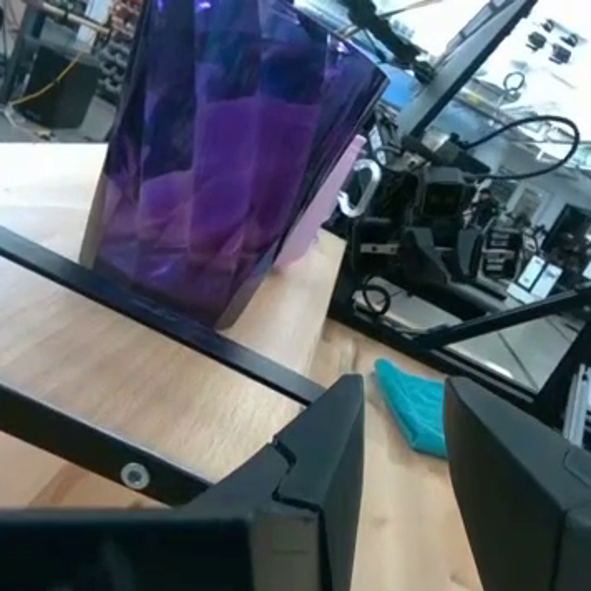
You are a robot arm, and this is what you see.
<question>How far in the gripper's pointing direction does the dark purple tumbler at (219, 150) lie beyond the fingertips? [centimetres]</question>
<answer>Around 8.5 centimetres forward.</answer>
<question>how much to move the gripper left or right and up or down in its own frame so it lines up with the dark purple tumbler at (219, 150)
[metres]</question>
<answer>The gripper should go 0.055 metres to the left and 0.043 metres up.</answer>
